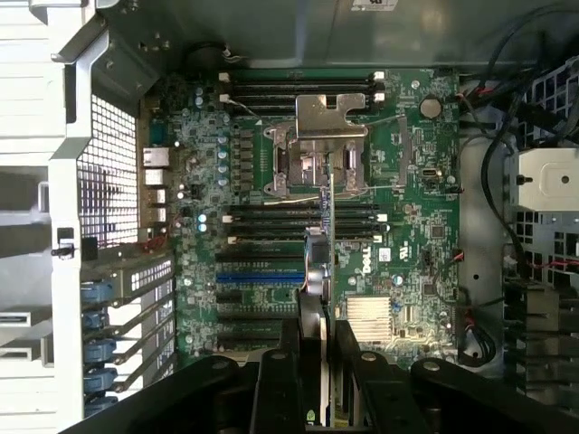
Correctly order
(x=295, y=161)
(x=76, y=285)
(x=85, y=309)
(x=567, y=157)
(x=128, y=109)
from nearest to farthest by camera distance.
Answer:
(x=76, y=285)
(x=85, y=309)
(x=567, y=157)
(x=128, y=109)
(x=295, y=161)

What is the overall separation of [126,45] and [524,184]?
30.4 cm

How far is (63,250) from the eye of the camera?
0.671ft

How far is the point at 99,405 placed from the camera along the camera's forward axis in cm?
23.7

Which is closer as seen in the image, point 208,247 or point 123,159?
point 123,159

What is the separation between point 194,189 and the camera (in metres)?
0.346

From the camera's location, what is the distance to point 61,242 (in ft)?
0.679

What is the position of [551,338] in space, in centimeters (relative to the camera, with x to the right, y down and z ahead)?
(21.0, 9.4, 28.2)

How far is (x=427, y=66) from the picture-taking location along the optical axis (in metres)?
0.344

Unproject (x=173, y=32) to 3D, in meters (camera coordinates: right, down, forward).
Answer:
(-0.092, -0.151, 0.282)

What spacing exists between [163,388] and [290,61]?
12.57 inches

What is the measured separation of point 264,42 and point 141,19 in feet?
0.329

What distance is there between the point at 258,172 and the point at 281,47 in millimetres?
115

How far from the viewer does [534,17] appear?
0.861ft

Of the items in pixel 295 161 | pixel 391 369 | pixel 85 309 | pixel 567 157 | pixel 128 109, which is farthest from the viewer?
pixel 295 161

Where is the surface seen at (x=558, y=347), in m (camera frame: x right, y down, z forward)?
(0.216, 0.101, 0.282)

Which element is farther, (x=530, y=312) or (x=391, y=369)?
(x=530, y=312)

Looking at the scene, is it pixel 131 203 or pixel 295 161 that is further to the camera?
pixel 295 161

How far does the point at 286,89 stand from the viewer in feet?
1.136

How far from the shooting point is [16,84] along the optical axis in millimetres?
376

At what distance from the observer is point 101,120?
0.257 metres

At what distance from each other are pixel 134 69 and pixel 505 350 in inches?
15.35

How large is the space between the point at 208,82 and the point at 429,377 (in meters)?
0.332
